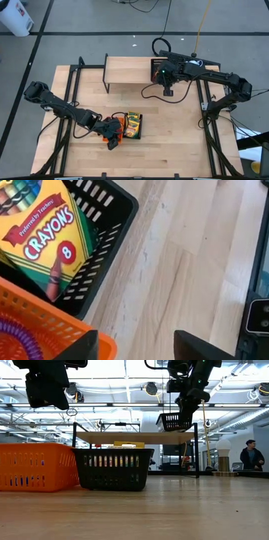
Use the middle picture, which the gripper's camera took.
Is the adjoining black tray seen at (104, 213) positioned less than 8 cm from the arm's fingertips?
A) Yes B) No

B)

